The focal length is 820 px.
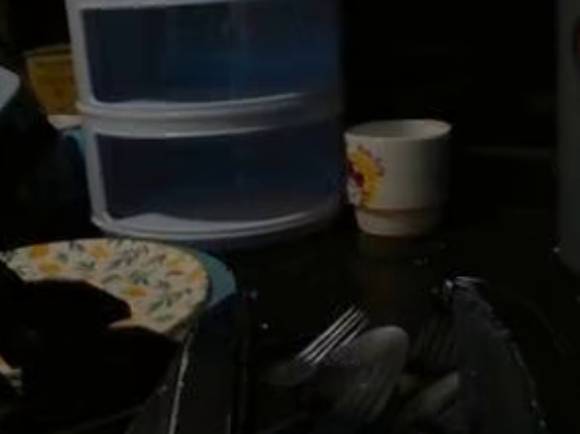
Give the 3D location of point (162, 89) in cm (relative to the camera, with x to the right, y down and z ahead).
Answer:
(-10.7, -10.8, 68.3)

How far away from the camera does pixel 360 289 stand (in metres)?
0.557

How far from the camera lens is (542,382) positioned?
0.271 feet

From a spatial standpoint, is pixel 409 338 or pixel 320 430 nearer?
pixel 320 430

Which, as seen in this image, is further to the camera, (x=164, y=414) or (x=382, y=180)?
(x=382, y=180)

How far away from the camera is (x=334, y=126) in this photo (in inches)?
27.18

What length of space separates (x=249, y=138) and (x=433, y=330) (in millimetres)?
265

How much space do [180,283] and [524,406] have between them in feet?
1.457

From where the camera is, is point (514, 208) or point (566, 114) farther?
point (514, 208)

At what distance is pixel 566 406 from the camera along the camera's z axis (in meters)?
0.080

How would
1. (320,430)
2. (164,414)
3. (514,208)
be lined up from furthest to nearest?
1. (514,208)
2. (320,430)
3. (164,414)

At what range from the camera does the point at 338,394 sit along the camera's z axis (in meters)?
0.412

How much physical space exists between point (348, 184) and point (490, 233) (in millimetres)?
119

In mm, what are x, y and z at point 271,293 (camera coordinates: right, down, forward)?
(-13, 51, 560)

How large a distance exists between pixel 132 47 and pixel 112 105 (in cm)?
5.2

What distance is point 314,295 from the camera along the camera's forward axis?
0.550 m

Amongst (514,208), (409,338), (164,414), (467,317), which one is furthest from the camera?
(514,208)

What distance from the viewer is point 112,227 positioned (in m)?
0.697

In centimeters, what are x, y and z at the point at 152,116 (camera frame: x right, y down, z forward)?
(-11.1, -8.2, 65.7)

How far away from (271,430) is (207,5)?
357mm

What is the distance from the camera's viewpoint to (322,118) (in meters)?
0.671

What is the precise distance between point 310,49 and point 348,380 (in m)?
0.345

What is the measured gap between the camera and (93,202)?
715 millimetres
